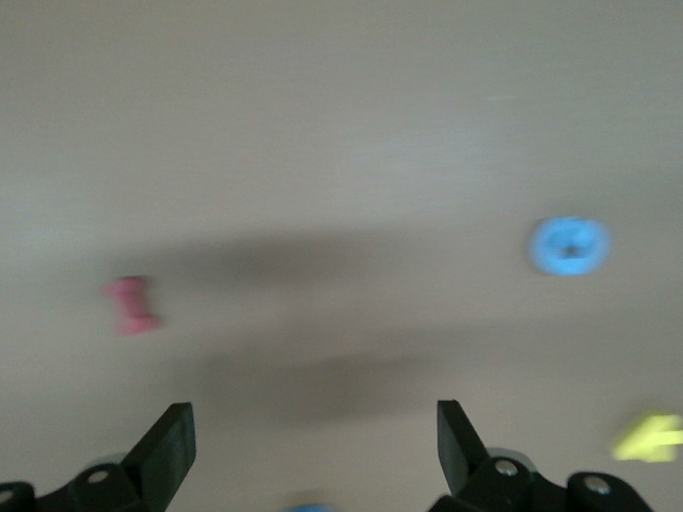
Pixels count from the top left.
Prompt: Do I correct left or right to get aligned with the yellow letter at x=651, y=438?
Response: Right

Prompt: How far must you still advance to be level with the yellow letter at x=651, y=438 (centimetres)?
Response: 6.1 cm

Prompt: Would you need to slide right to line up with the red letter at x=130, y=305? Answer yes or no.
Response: No

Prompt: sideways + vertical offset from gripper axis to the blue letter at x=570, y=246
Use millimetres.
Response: Right 134 mm / up 58 mm

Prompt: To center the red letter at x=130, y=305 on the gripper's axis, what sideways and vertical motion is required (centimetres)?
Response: Left 10.9 cm / up 2.5 cm

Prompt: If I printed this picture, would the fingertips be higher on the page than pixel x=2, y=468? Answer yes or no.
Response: Yes

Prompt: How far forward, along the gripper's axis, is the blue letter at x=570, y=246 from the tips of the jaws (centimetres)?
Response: 6.5 cm

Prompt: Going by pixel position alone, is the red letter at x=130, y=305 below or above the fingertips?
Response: Above

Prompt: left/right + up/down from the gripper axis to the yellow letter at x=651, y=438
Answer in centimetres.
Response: Right 18.6 cm / down 5.1 cm

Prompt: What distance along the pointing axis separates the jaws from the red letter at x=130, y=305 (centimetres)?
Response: 7.2 cm

